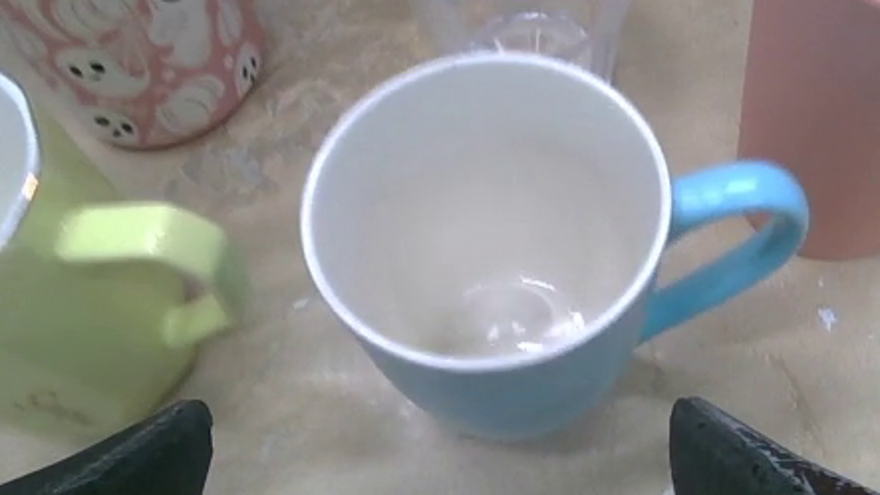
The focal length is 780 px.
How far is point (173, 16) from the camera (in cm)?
26.9
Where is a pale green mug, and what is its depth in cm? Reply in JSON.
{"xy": [26, 299], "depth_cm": 18.4}
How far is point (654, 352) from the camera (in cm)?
26.0
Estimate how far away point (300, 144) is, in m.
0.315
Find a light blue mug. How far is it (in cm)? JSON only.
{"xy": [495, 209], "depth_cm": 23.9}
